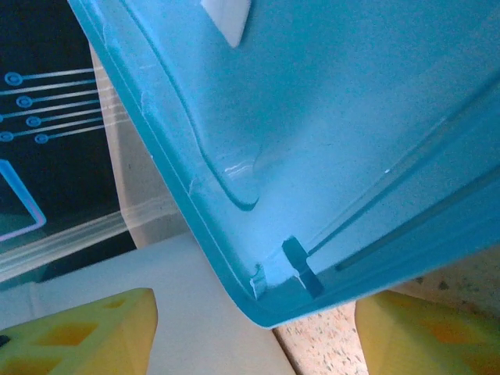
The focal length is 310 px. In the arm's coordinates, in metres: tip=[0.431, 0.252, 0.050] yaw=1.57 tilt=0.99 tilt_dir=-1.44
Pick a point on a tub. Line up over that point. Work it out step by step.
Tub: pixel (312, 156)
Spot straight below the gripper: (330, 261)
Offset right in the image ≈ -0.014 m
Offset up in the image ≈ 0.035 m
Image right, in the arm's axes = (cos(yaw), sin(yaw)) = (cos(1.57), sin(1.57)) = (0.001, 1.000)
Image up, in the arm's axes = (-sin(yaw), cos(yaw)) = (-1.000, 0.001)
Move = offset right × image right + offset up × image up = -0.014 × (0.001, 1.000) + 0.035 × (-1.000, 0.001) = (-0.035, -0.014) m
New position = tip + move = (0.431, 0.252) + (-0.035, -0.014) = (0.396, 0.238) m
Length of the move = √((-0.035)² + (-0.014)²) = 0.038 m
Lined up before moving (within 0.02 m)? 0.038 ≥ 0.02, so no
